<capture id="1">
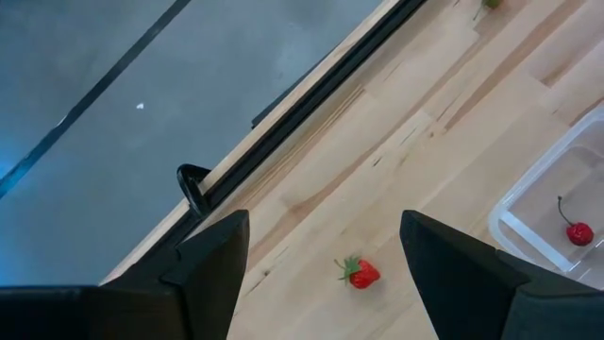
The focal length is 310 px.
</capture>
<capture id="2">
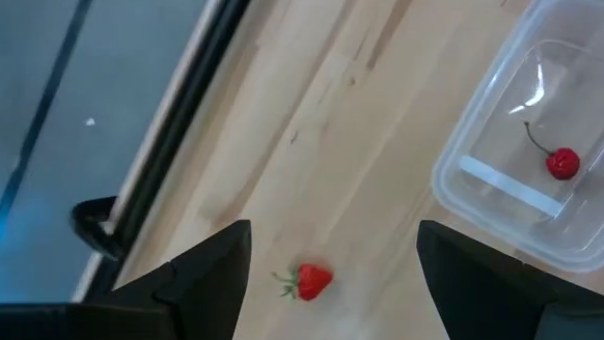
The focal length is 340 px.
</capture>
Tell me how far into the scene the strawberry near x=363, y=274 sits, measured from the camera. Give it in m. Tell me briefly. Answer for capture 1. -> It's 0.34 meters away.
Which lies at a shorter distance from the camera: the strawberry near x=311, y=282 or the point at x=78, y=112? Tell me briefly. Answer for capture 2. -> The strawberry near x=311, y=282 is closer.
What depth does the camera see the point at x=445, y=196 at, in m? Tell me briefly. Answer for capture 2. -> 0.23 meters, roughly.
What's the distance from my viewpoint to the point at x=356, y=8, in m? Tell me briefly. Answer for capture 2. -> Its depth is about 0.30 meters.
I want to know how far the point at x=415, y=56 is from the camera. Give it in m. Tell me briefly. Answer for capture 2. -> I'd estimate 0.29 meters.
